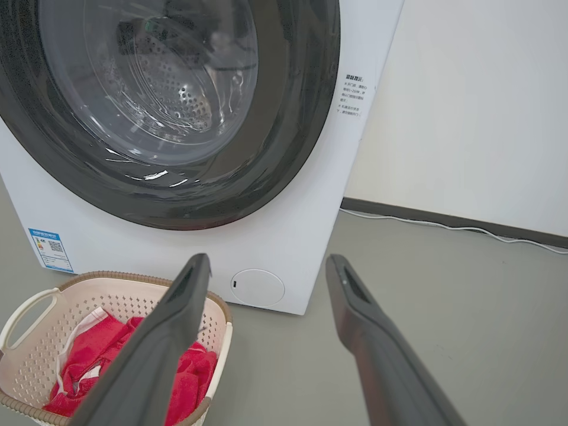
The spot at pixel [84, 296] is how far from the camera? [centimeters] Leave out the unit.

43

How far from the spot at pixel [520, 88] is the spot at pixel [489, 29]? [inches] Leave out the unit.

7

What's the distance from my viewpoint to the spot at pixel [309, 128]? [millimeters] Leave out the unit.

373

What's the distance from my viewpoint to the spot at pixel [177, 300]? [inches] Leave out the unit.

3

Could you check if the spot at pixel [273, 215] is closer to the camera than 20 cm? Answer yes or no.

no

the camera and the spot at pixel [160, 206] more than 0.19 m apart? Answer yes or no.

yes

